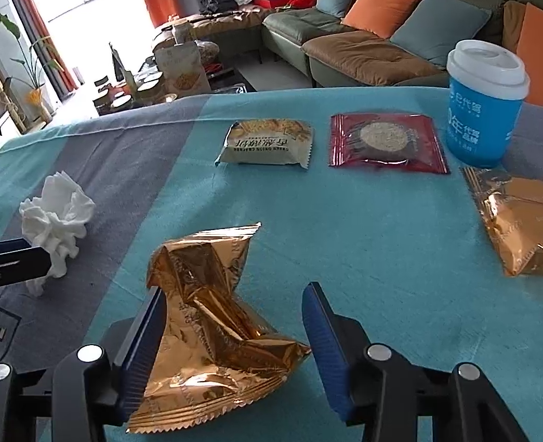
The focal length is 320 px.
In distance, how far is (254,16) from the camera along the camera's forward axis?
191.3 centimetres

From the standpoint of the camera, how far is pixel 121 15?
2.721m

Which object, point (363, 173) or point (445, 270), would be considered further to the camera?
point (363, 173)

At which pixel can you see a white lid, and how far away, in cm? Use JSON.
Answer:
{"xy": [487, 64], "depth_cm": 14.5}

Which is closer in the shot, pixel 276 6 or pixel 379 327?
pixel 379 327

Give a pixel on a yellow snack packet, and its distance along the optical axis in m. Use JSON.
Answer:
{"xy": [267, 143], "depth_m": 0.218}

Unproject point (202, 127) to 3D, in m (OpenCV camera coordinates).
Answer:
(-0.058, -0.080, 0.261)

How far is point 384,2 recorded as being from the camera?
4.088 ft

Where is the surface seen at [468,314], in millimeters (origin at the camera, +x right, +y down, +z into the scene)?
(95, 44, 126)

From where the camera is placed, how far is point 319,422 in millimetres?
109

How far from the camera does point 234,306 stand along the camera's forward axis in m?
0.124

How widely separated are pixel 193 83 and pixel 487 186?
1.014 meters

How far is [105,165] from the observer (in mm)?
254

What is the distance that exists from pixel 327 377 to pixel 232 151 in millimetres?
173

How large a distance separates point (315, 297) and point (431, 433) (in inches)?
3.12

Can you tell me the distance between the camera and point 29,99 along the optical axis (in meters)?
2.328

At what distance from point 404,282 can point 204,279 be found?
9.4cm

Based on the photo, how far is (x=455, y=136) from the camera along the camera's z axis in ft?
0.622

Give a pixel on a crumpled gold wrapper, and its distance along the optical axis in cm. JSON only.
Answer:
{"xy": [215, 323], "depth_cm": 12.0}

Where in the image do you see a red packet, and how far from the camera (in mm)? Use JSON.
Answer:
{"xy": [386, 140], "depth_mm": 212}

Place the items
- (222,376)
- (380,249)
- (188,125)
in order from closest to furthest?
(222,376), (380,249), (188,125)
